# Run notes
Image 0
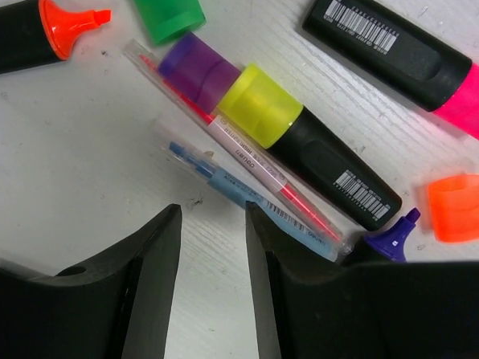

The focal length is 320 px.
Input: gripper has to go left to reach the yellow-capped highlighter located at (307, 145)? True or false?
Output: false
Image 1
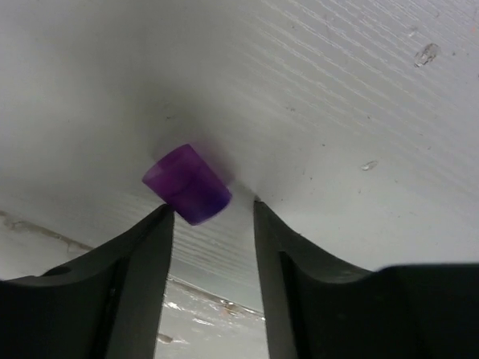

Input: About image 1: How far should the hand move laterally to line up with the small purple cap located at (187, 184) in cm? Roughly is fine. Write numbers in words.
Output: one centimetre left
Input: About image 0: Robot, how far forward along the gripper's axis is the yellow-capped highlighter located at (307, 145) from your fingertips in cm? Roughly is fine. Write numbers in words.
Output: two centimetres
